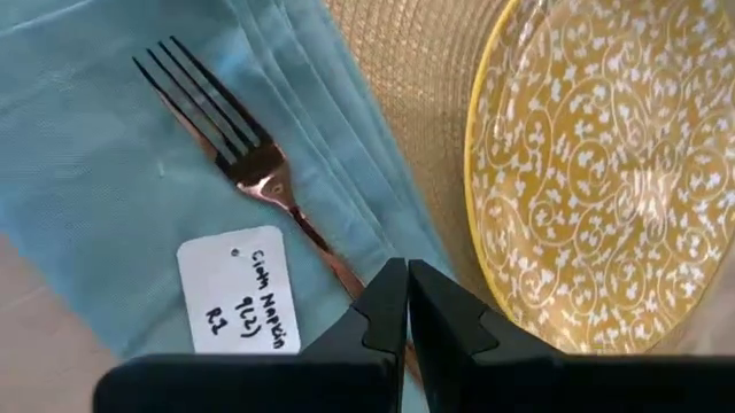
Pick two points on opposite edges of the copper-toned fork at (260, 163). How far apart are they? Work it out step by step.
Real span ≈ 2.0 cm
Endpoints: (235, 186), (278, 148)
Span in the image = √((278 − 235)² + (186 − 148)²) = 57 px
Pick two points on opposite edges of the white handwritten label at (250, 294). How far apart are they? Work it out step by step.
Real span ≈ 3.6 cm
Endpoints: (186, 305), (289, 288)
Span in the image = √((289 − 186)² + (305 − 288)²) = 104 px
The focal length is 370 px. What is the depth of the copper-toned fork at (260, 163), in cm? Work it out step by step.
Distance = focal length × real span / span in the image = 370 × 2.0 / 57 = 13.0 cm
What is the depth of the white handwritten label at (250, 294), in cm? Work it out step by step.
Distance = focal length × real span / span in the image = 370 × 3.6 / 104 = 12.8 cm
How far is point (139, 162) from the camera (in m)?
0.120
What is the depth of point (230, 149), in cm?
12.9
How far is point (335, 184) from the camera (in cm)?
14.4
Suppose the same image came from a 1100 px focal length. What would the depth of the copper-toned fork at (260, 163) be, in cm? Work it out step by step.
Distance = focal length × real span / span in the image = 1100 × 2.0 / 57 = 38.6 cm
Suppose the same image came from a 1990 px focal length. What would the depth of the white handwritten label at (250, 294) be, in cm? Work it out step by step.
Distance = focal length × real span / span in the image = 1990 × 3.6 / 104 = 68.9 cm
